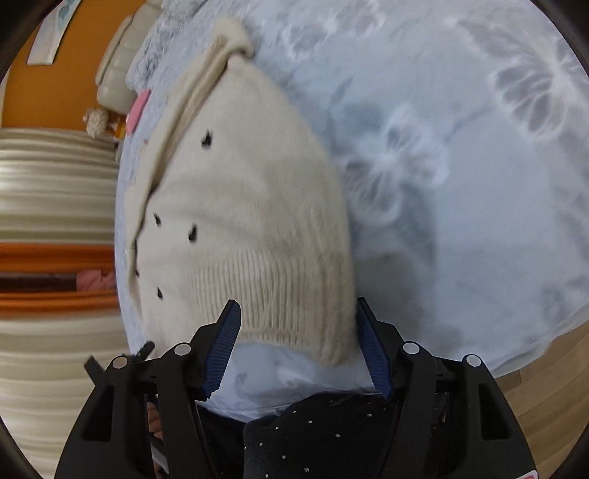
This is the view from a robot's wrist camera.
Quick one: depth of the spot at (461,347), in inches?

3.2

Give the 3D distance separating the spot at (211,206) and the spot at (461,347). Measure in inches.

8.4

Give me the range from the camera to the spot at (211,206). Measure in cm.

19.7

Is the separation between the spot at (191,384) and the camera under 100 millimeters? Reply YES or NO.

YES

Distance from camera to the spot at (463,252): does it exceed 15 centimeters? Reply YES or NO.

NO

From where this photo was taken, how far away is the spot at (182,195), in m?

0.239

